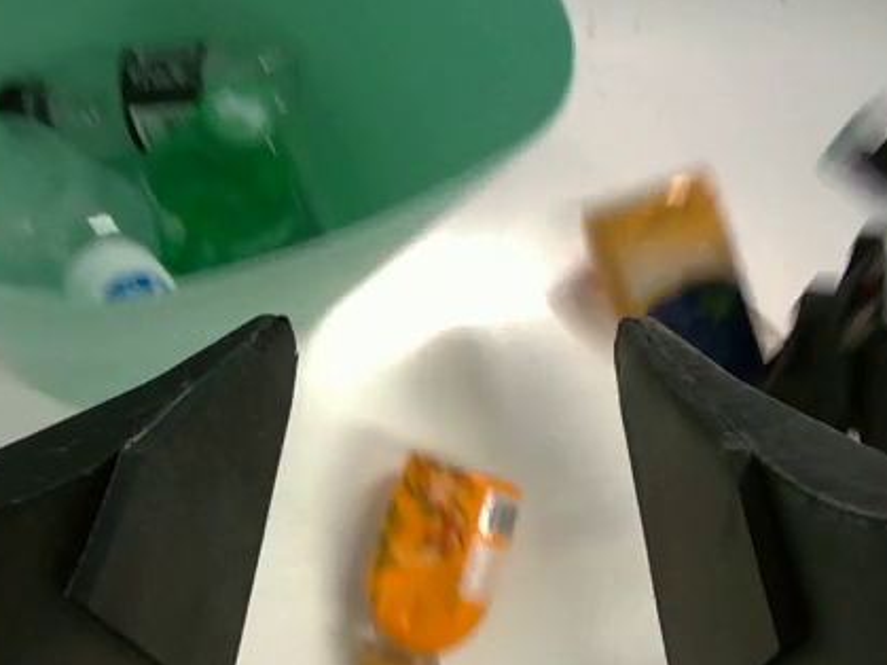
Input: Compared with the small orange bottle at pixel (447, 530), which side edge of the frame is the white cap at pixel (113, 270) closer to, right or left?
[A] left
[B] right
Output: A
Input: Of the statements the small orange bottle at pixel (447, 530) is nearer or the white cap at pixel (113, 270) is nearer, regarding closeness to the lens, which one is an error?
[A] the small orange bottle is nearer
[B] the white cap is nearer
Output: A
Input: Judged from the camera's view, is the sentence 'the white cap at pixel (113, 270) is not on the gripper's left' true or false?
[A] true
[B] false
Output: B
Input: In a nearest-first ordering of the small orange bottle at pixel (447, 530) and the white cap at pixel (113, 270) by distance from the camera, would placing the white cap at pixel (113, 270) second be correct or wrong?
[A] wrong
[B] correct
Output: A
